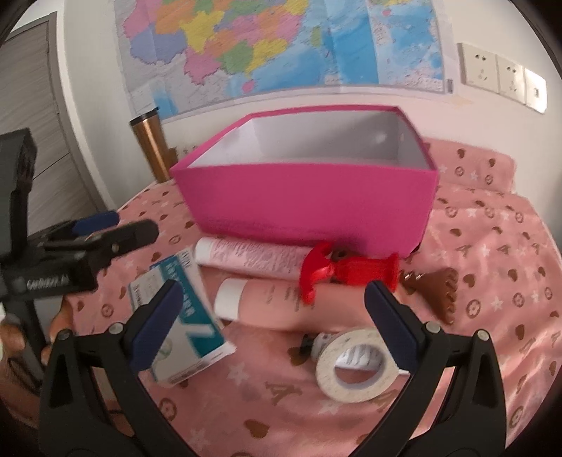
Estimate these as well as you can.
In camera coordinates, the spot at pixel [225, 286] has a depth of 185 millimetres.
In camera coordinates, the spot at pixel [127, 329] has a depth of 61 millimetres.
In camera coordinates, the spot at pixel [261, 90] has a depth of 405 millimetres.
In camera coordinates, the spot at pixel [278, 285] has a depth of 180 millimetres.
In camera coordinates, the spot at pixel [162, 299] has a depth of 83 millimetres.
